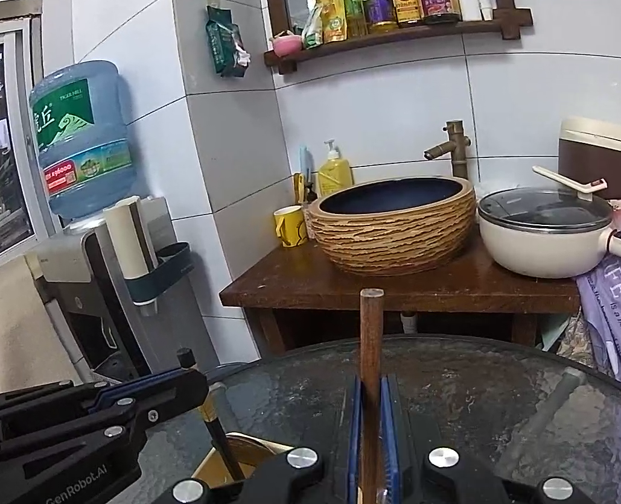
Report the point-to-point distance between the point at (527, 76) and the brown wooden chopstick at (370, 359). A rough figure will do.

It comes to 1022mm.

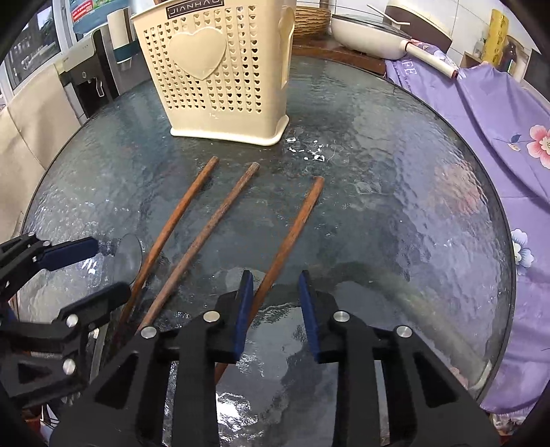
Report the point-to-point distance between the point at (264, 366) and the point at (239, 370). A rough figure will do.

It comes to 15mm.

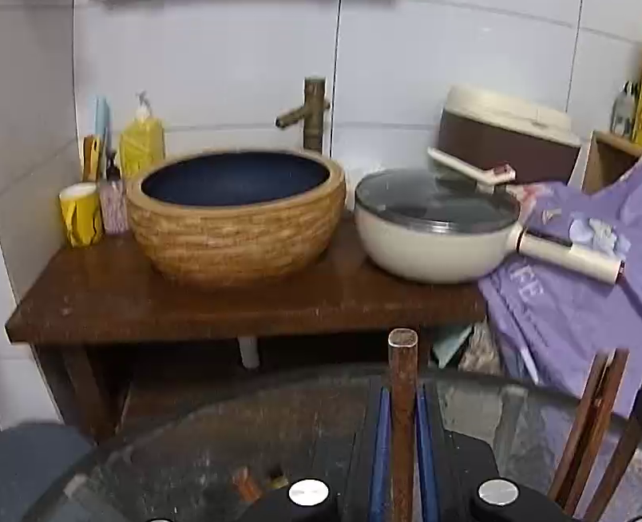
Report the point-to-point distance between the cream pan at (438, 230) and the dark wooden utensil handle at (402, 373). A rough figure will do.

It comes to 623mm.

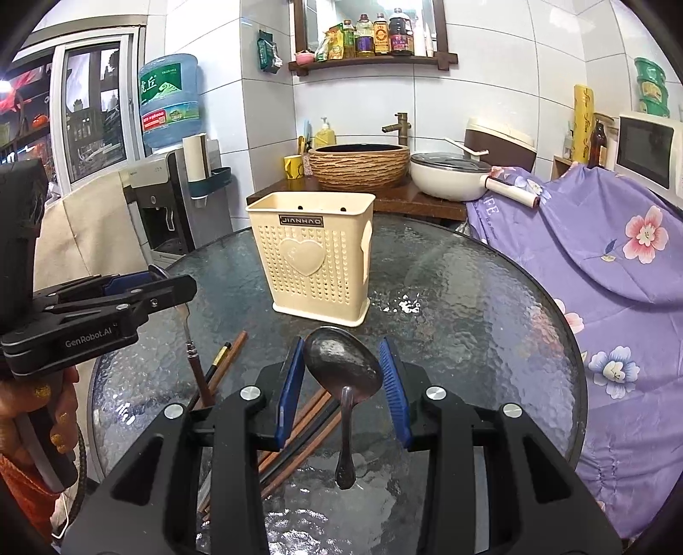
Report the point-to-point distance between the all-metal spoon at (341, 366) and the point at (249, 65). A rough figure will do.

It comes to 1145mm.

